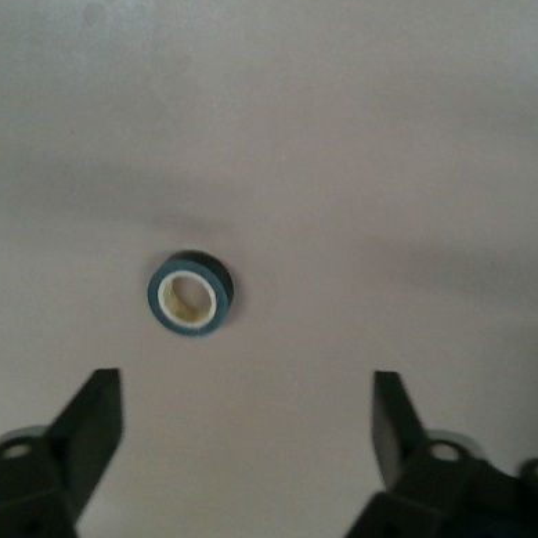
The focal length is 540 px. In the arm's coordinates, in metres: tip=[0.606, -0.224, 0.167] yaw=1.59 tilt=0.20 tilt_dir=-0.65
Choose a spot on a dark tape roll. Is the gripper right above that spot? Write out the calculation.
Dark tape roll: at (190, 293)
Spot straight below the gripper: (298, 242)
Gap right in the picture ≈ -0.072 m
Gap up in the picture ≈ -0.038 m
Picture right, in the arm's axes = (cos(yaw), sin(yaw)) = (cos(1.59), sin(1.59)) = (-0.019, 1.000)
Picture up, in the arm's axes = (-sin(yaw), cos(yaw)) = (-1.000, -0.019)
Move = gap right × picture right + gap up × picture up = -0.072 × (-0.019, 1.000) + (-0.038) × (-1.000, -0.019) = (0.039, -0.071) m
New position = tip + move = (0.606, -0.224) + (0.039, -0.071) = (0.645, -0.295) m
Distance to move = √(0.039² + (-0.071)²) = 0.081 m
Lined up (within 0.02 m)? 0.081 ≥ 0.02, so no
